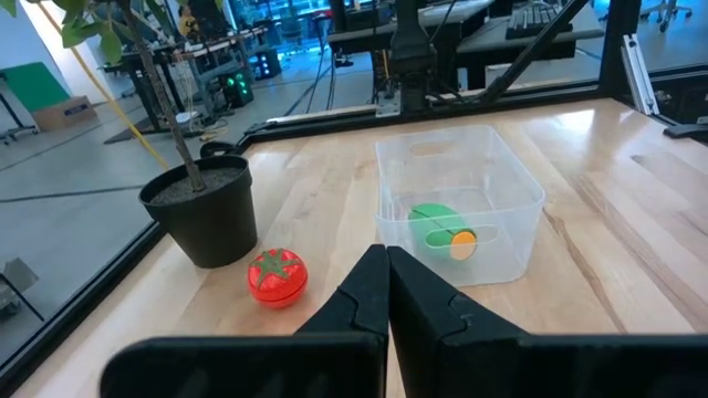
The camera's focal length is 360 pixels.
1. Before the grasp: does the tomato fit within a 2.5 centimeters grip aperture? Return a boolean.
False
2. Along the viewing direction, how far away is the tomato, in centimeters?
Roughly 31.9 centimeters.
